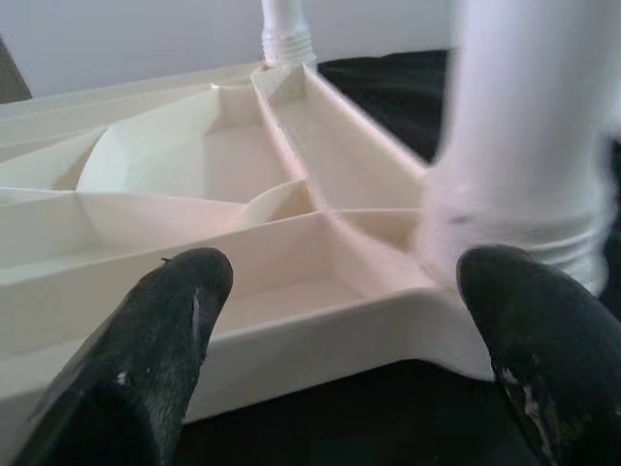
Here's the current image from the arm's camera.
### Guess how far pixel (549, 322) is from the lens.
6.8 cm.

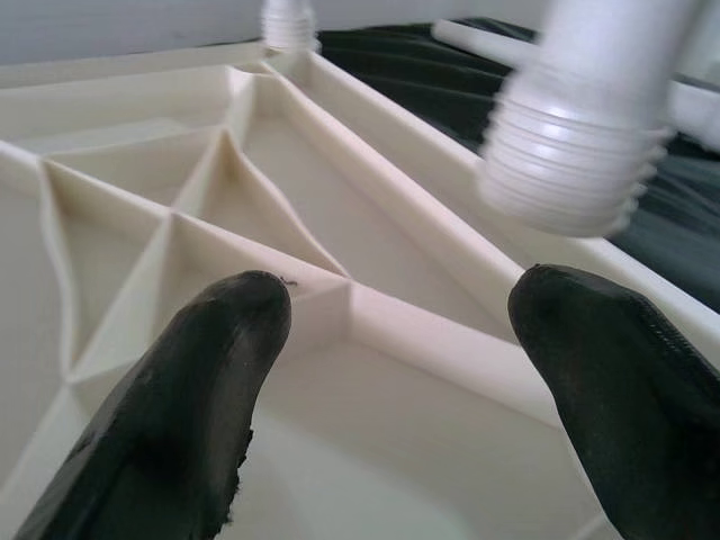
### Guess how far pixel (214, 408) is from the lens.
6.6 cm.

